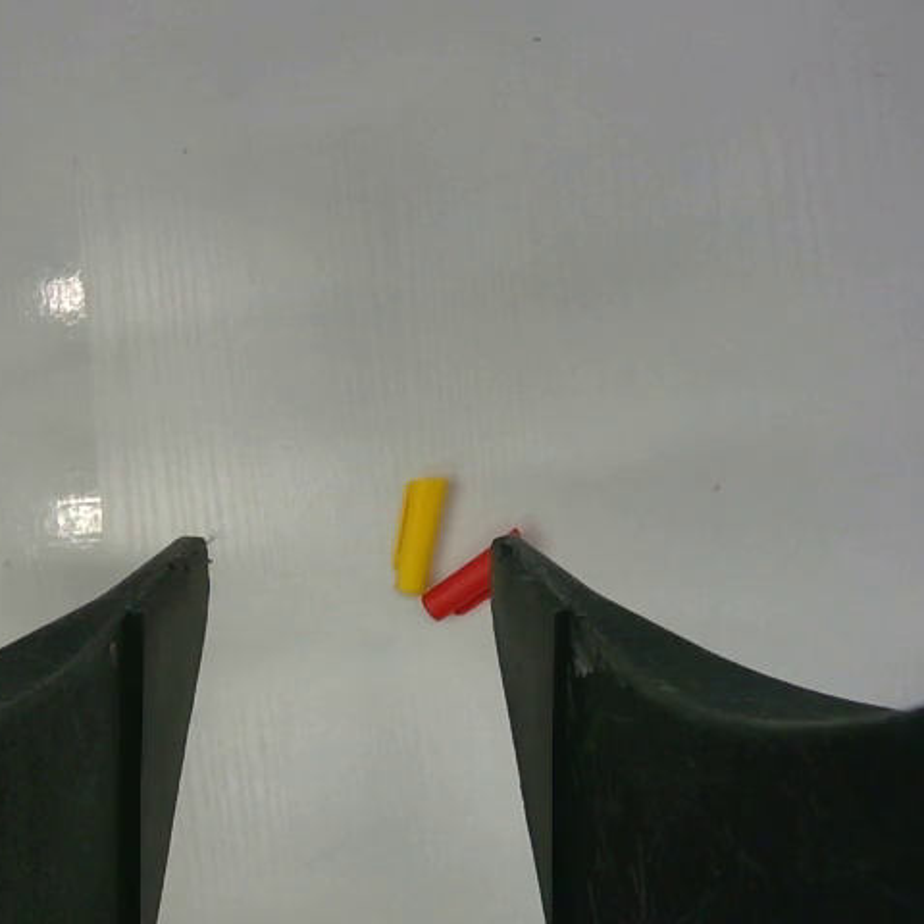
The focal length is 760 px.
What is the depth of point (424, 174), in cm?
26.5
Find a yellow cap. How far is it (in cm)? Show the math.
Pixel: (424, 491)
Edge pixels: (406, 591), (428, 478)
Size in pixels = √((428 − 406)² + (591 − 478)²) = 115 px
Actual size ≈ 4.0 cm
Depth = focal length × actual size / size in pixels = 760 × 4.0 / 115 = 26.4 cm
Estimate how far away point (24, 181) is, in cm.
30.1
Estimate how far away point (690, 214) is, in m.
0.24
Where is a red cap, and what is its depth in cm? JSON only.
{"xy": [462, 591], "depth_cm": 25.9}
